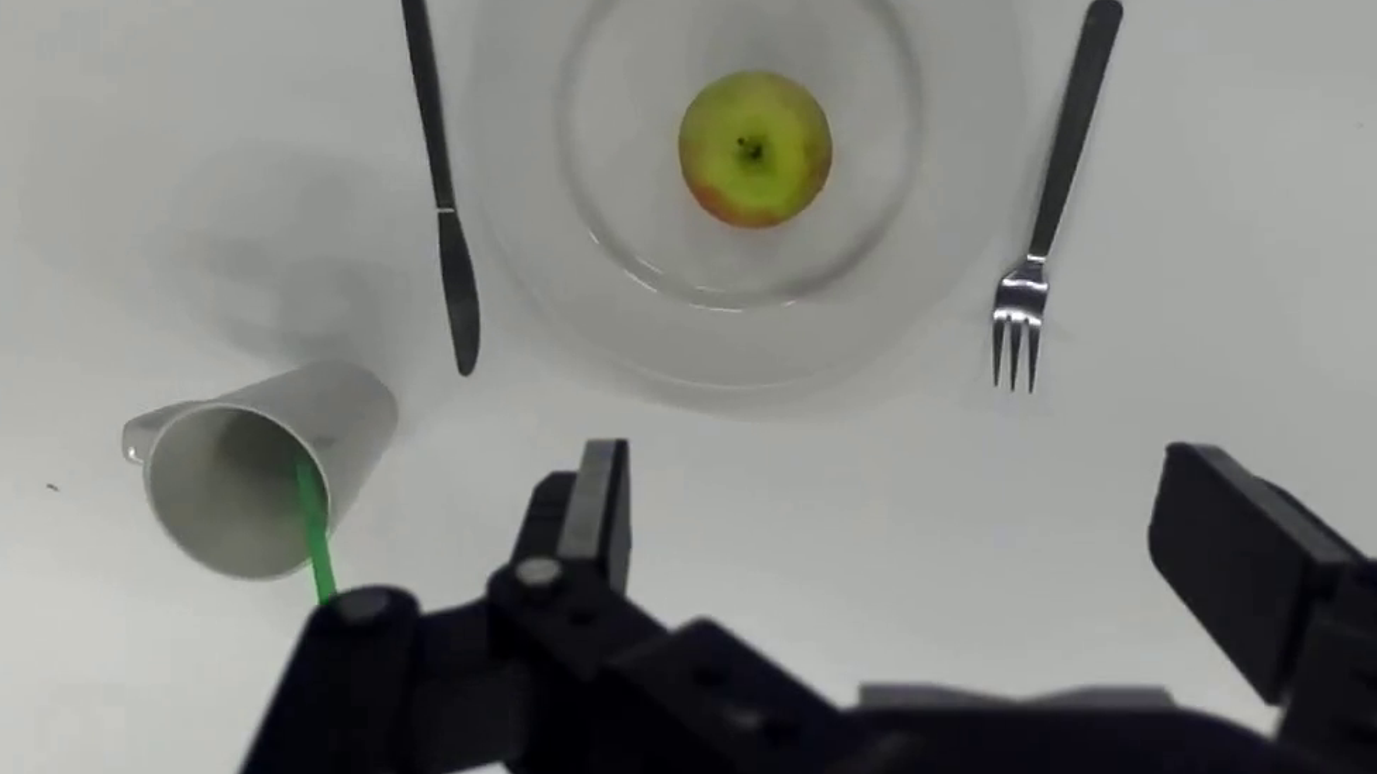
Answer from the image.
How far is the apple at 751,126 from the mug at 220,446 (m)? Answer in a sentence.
A straight line from the apple at 751,126 to the mug at 220,446 would be 0.304 m long.
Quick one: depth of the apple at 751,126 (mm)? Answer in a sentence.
Along the camera's viewing axis, the apple at 751,126 is 401 mm out.
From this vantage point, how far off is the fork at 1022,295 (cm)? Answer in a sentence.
Seen from the camera, the fork at 1022,295 lies at a depth of 48.2 cm.
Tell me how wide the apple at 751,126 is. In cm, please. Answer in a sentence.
The real-world width of the apple at 751,126 is close to 6.6 cm.
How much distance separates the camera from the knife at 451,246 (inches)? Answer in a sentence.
From the viewpoint of this photo, the knife at 451,246 is 19.7 in away.
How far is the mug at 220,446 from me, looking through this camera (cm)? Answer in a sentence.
The distance between the lens and the mug at 220,446 is 47.7 cm.
